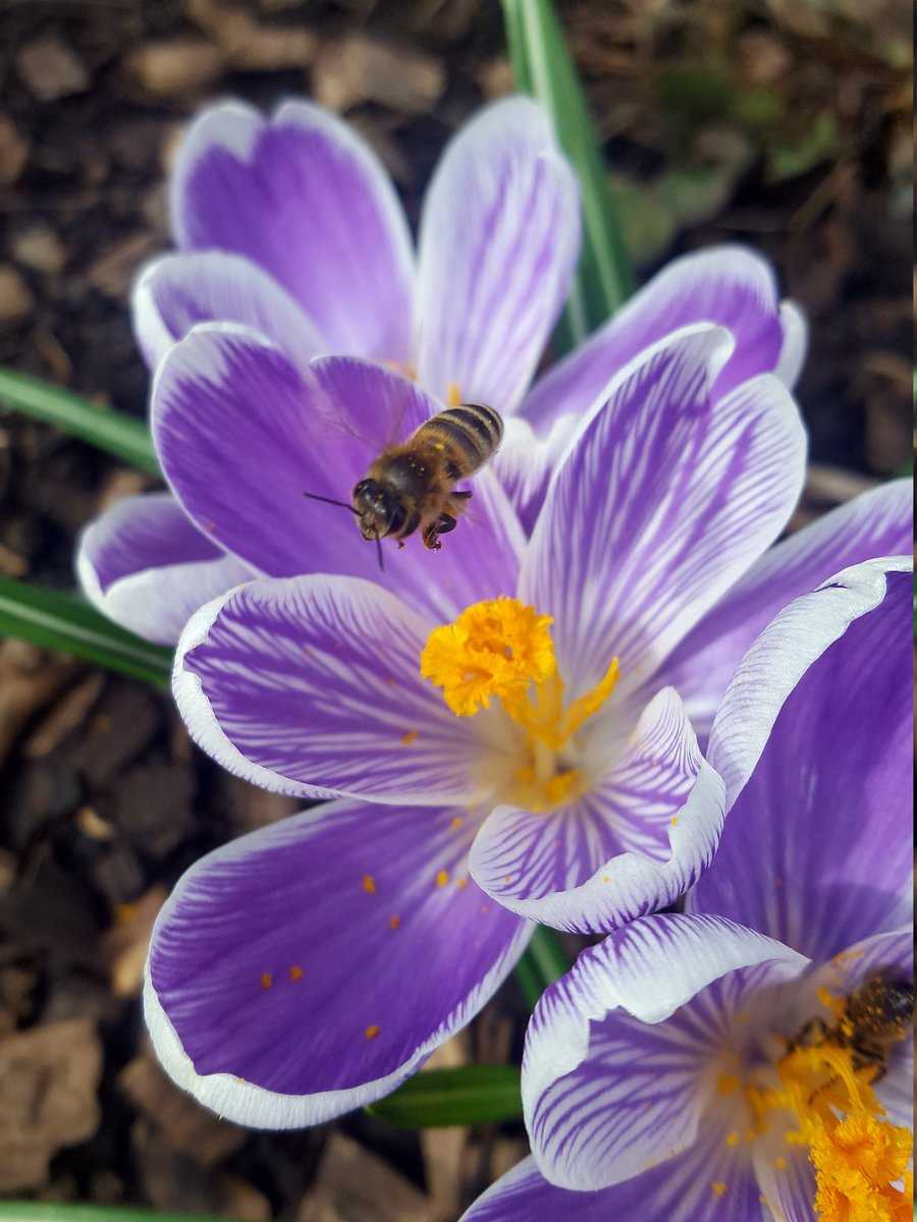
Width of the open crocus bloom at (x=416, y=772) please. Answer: 68 mm
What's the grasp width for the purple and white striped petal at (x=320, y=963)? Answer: 21 mm
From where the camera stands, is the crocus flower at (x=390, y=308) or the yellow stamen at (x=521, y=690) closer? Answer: the yellow stamen
